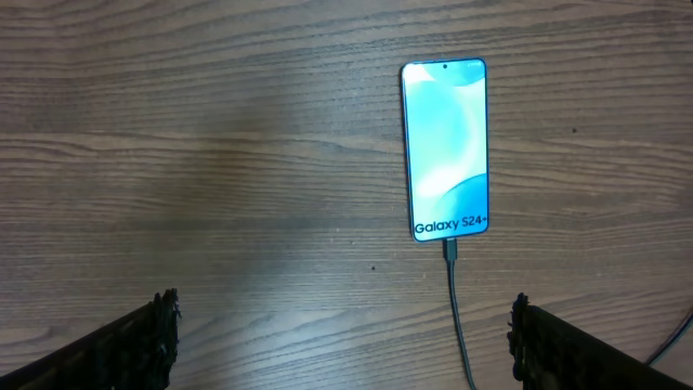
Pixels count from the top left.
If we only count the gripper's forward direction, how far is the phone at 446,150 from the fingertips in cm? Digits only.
22.6
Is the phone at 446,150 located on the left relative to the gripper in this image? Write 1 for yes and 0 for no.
0
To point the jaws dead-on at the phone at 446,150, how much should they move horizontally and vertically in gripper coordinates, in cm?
right 8.8; down 2.8
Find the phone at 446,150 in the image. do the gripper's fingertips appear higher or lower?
lower
